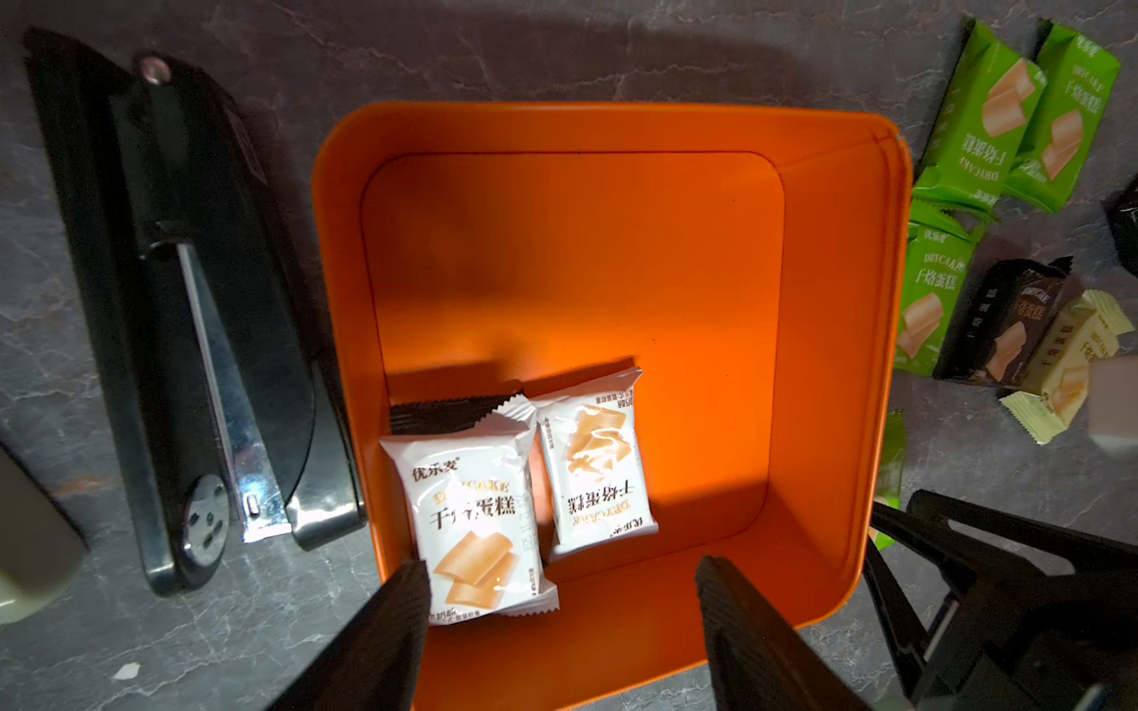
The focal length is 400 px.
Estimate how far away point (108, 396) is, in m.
0.111
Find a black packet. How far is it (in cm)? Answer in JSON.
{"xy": [1013, 307], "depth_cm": 22.0}
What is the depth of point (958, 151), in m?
0.195
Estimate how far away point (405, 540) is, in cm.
14.4
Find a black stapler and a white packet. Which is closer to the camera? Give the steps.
Black stapler: at (215, 371), depth ≈ 12.4 cm
White packet: at (587, 420), depth ≈ 16.8 cm
Compare the depths: 12.4 < 16.8
Answer: black stapler
